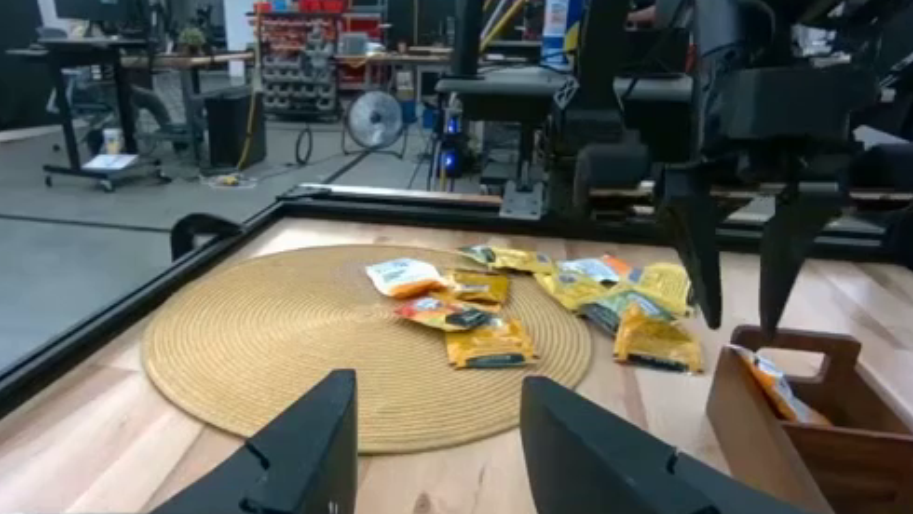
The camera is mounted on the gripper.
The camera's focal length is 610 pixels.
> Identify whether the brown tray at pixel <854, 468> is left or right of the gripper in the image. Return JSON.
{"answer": "right"}
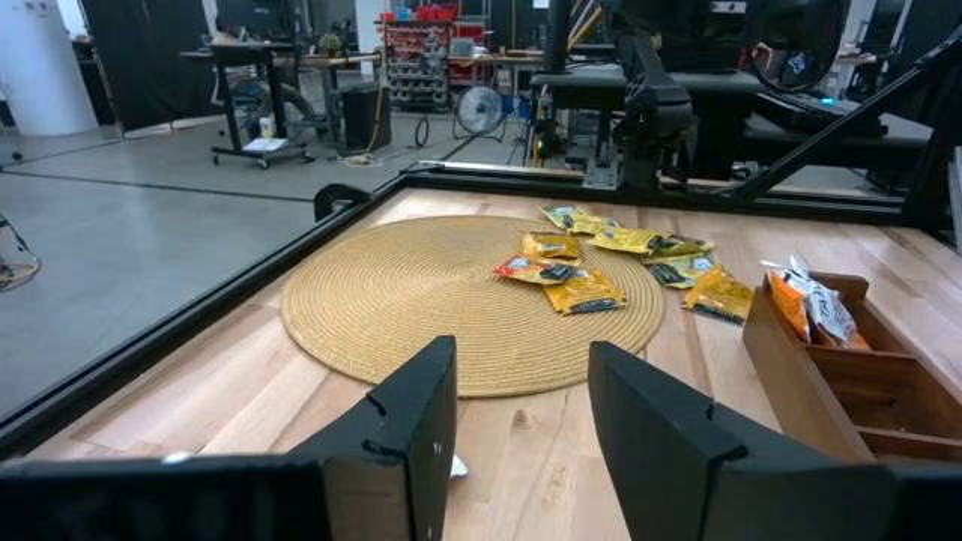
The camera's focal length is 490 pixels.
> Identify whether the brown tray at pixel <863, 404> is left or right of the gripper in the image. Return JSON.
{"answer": "right"}
